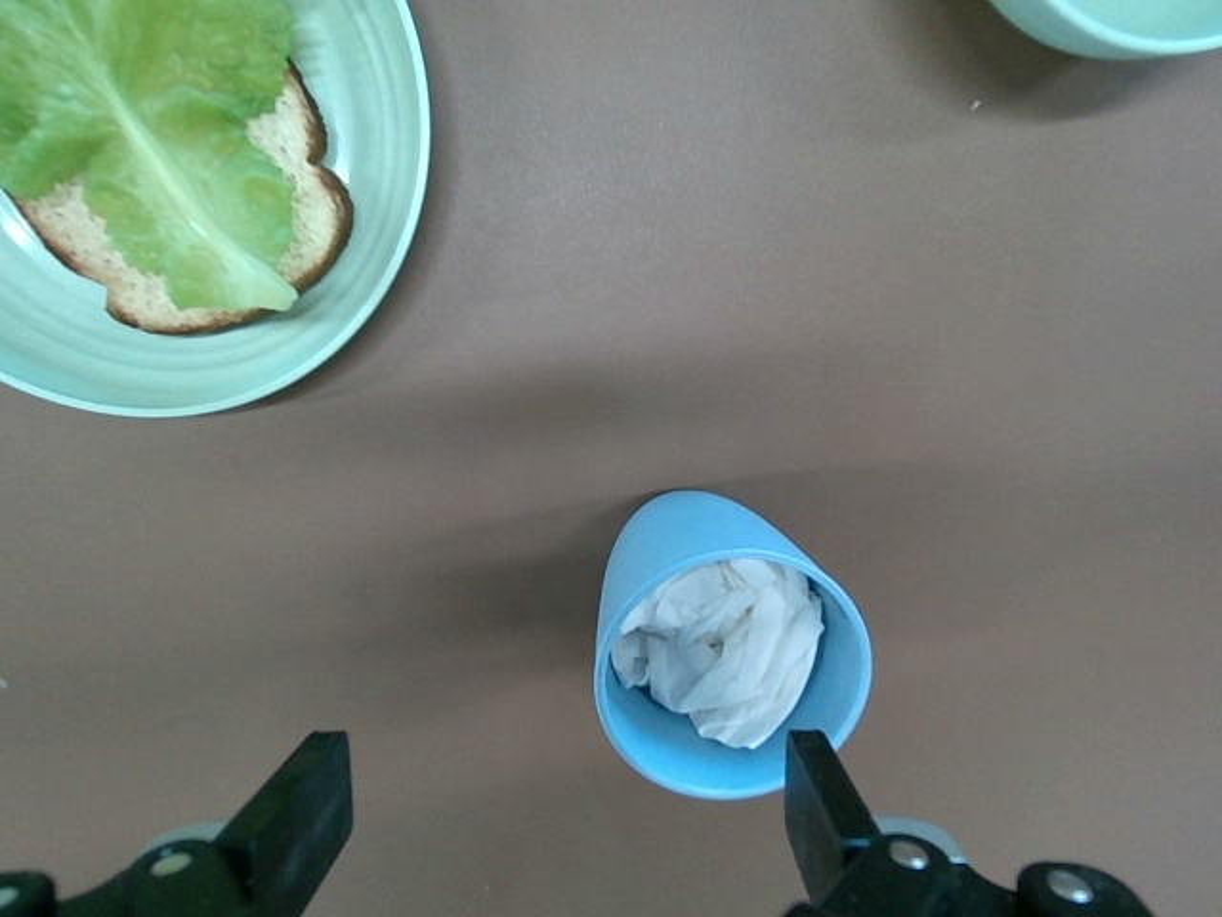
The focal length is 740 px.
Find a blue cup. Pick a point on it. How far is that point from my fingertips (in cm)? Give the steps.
Where the fingertips would meet: at (570, 746), depth ~ 16.4 cm
Blue cup: at (684, 530), depth ~ 23.2 cm
Ahead = object depth - fingertip depth = 23.2 - 16.4 = 6.8 cm
Right of the fingertips ~ 3.1 cm
Down from the fingertips ~ -4.3 cm
Distance = sqrt(ahead**2 + right**2 + down**2) = sqrt(6.8**2 + 3.1**2 + (-4.3)**2) = 8.6 cm
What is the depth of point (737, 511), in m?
0.263
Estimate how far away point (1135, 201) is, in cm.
28.6
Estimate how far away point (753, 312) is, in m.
0.287
